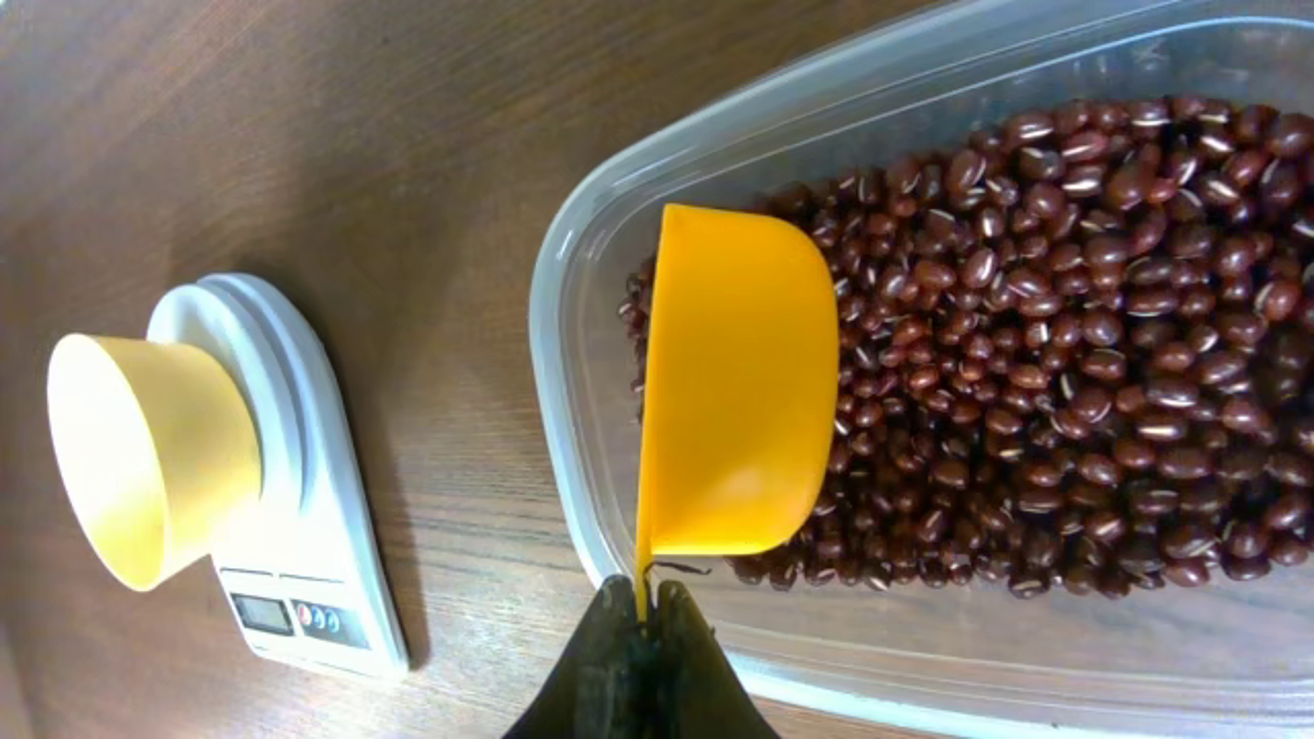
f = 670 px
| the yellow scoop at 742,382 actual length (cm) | 6 |
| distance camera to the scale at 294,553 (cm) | 34 |
